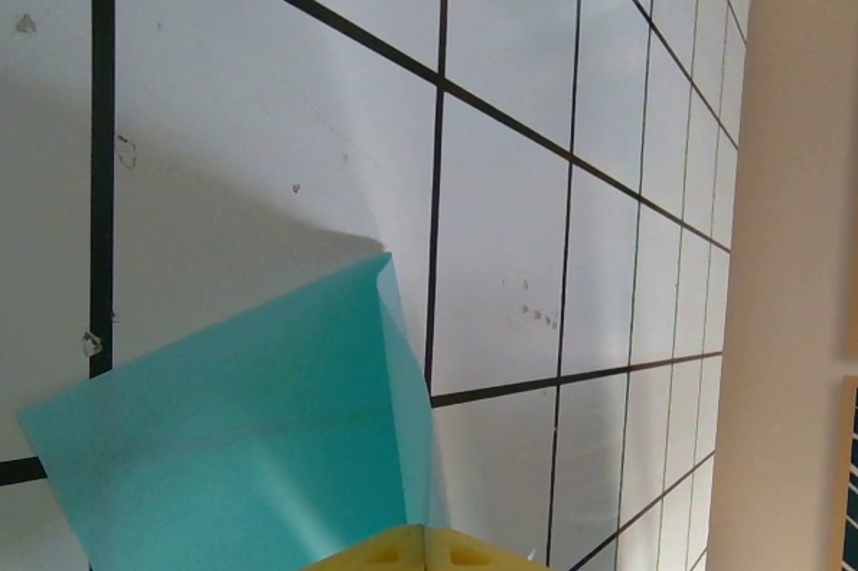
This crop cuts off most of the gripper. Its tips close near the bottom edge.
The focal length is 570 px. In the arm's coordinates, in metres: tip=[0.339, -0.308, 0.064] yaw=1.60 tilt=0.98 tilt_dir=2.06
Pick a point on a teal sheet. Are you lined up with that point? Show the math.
Teal sheet: pixel (228, 460)
Spot straight below the gripper: (225, 492)
Error right in the picture ≈ 0.001 m
Error up in the picture ≈ 0.007 m
Picture right, in the arm's axes = (cos(yaw), sin(yaw)) = (cos(1.60), sin(1.60)) = (-0.029, 1.000)
Picture up, in the arm's axes = (-sin(yaw), cos(yaw)) = (-1.000, -0.029)
Move = error right × picture right + error up × picture up = 0.001 × (-0.029, 1.000) + 0.007 × (-1.000, -0.029) = (-0.007, 0.001) m
Goal = tip + move = (0.339, -0.308) + (-0.007, 0.001) = (0.332, -0.307) m
Length of the move = √((-0.007)² + 0.001²) = 0.007 m
Lined up (within 0.02 m)? 0.007 < 0.02, so yes
